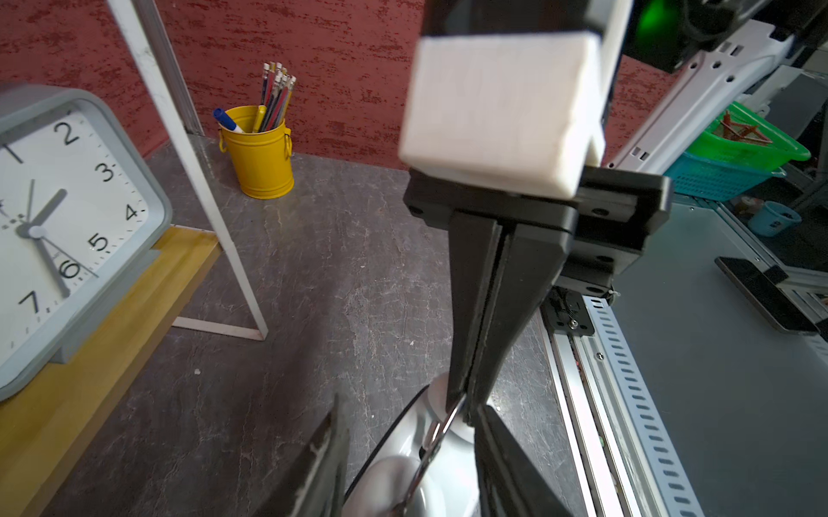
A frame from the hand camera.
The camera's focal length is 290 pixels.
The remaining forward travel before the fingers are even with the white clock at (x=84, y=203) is 11.4 centimetres.
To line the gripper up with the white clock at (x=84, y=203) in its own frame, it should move 20.4 centimetres left and 3.4 centimetres up.
